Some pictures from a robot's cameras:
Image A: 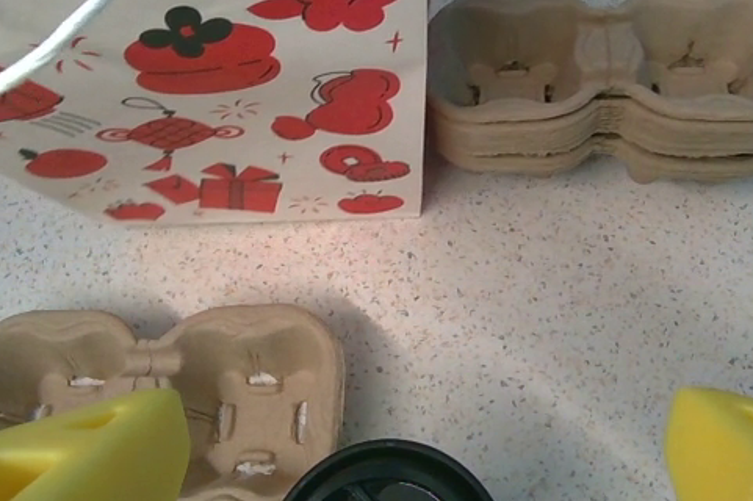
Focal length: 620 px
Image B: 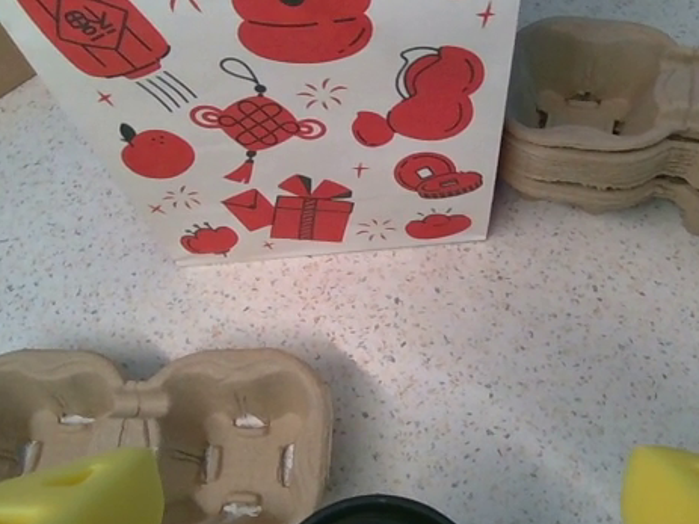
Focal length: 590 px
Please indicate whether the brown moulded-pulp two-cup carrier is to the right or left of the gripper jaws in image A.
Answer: Right.
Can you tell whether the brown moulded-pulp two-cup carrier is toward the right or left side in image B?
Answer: Left.
